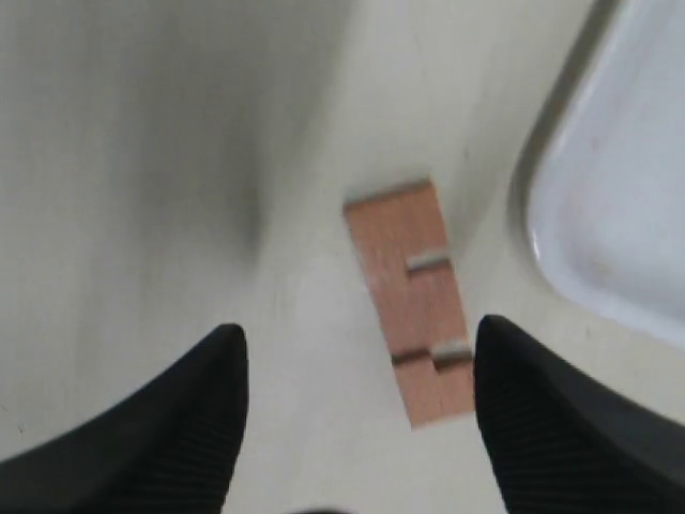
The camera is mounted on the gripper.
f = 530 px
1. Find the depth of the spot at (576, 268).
~15.0 cm
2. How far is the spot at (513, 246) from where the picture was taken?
~15.6 cm
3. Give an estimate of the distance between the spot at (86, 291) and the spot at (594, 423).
~13.6 cm
